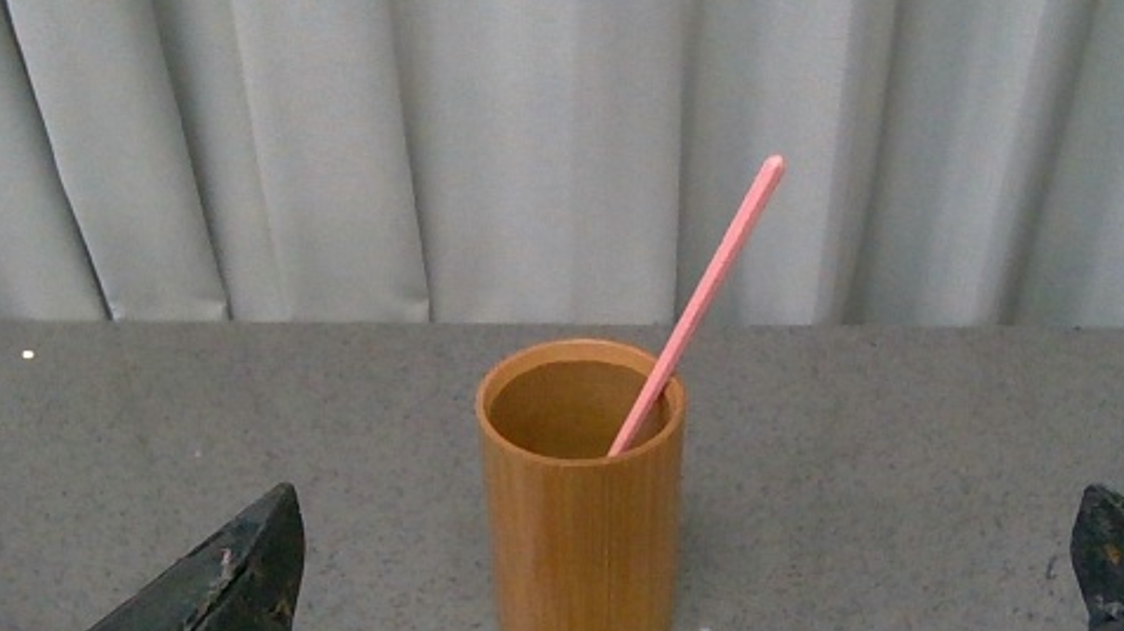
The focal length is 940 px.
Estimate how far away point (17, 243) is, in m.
0.63
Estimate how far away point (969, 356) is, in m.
0.62
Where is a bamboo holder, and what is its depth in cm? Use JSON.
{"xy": [580, 547], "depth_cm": 35.6}
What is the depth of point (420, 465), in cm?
52.6
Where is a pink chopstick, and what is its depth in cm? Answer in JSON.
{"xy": [698, 300], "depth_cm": 37.1}
